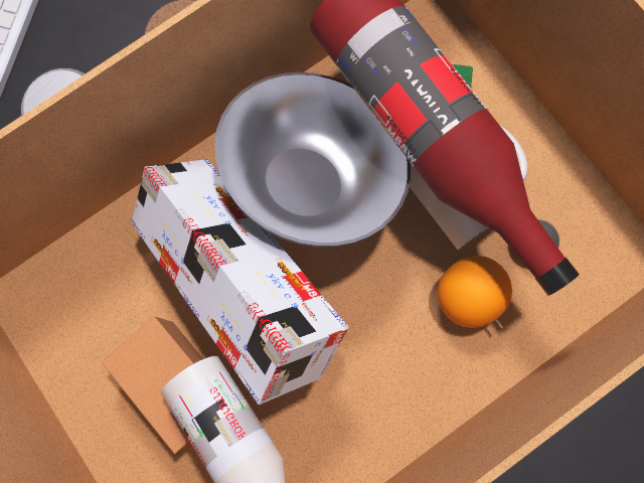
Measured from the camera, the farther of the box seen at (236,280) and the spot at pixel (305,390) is the spot at pixel (305,390).
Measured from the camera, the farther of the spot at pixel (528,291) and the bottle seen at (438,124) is the spot at pixel (528,291).
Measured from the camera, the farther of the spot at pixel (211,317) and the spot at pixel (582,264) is the spot at pixel (582,264).
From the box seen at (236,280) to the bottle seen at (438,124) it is 20.0 cm.
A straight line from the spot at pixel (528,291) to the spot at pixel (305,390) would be 24.3 cm long.
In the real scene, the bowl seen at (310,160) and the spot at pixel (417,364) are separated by 22.5 cm, point to point.
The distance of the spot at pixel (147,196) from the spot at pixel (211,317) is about 12.8 cm.
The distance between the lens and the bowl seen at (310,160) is 64.3 cm.
